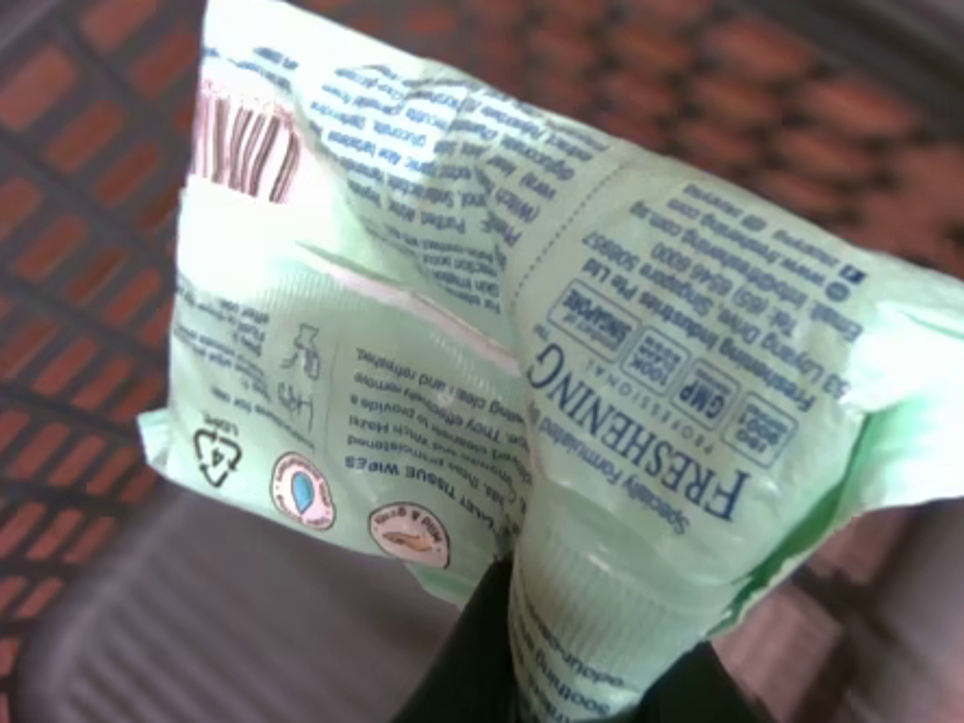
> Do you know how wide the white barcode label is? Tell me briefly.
Best guess: 14 mm.
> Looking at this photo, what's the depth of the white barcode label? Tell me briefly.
Somewhere near 108 mm.
